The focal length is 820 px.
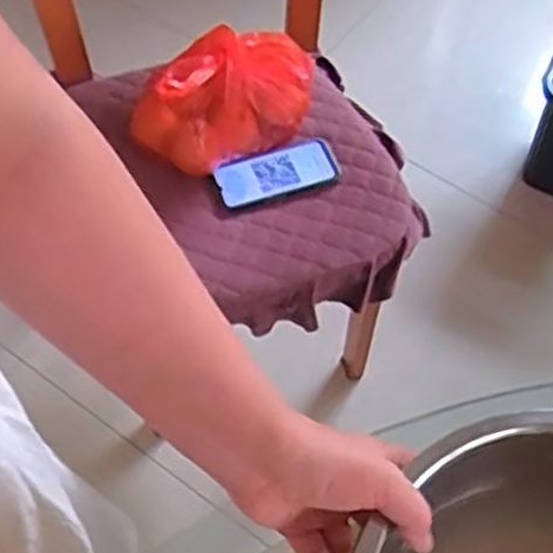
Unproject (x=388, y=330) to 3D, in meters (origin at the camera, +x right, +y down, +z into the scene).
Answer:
(0.200, 0.097, 1.461)

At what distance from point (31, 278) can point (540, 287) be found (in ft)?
4.894

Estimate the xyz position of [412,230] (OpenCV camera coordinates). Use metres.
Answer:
(0.178, -0.060, 1.077)

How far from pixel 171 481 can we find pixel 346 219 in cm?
53.9

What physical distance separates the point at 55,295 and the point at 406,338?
111.2cm

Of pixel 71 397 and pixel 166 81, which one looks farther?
pixel 71 397

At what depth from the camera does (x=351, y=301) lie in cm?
105.8

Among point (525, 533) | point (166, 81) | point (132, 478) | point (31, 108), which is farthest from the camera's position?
point (132, 478)

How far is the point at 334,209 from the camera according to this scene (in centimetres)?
106.1

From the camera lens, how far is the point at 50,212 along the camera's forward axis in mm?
373

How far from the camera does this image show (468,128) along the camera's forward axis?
1795mm

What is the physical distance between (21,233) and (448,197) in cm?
131.4

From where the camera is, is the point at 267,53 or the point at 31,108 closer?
the point at 31,108

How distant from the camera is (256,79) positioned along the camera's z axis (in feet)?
3.441

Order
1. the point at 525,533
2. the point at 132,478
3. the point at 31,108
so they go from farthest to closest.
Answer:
1. the point at 132,478
2. the point at 525,533
3. the point at 31,108

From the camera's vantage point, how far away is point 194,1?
175.0 centimetres

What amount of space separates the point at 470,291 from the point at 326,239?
899 mm

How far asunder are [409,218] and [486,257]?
76.4cm

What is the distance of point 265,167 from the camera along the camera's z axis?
1091 mm

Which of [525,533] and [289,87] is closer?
[525,533]

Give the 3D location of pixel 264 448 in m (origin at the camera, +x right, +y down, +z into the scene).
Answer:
(-0.006, 0.087, 0.416)

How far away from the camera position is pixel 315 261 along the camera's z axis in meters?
1.024

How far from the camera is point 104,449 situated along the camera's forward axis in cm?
134.6
